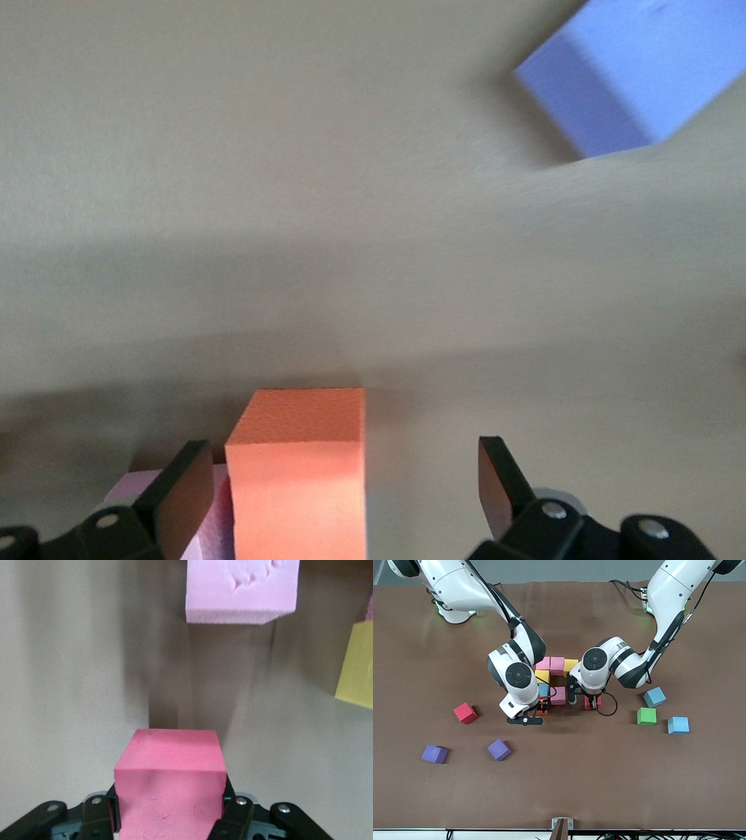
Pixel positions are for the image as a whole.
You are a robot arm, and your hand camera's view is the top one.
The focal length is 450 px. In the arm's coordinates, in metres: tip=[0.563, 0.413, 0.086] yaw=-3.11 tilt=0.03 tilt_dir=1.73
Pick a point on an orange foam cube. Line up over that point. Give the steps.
Orange foam cube: pixel (300, 479)
Spot straight below the gripper: (354, 366)
Error right in the picture ≈ -0.022 m
Error up in the picture ≈ -0.031 m
Picture right, in the arm's axes = (cos(yaw), sin(yaw)) = (cos(-3.11), sin(-3.11)) = (-1.000, -0.032)
Picture up, in the arm's axes = (-sin(yaw), cos(yaw)) = (0.032, -1.000)
Move = error right × picture right + error up × picture up = -0.022 × (-1.000, -0.032) + (-0.031) × (0.032, -1.000) = (0.021, 0.032) m
Target = tip + move = (0.563, 0.413) + (0.021, 0.032) = (0.584, 0.445) m
Length of the move = √(0.021² + 0.032²) = 0.038 m
Lined up already (within 0.02 m)? 0.038 ≥ 0.02, so no
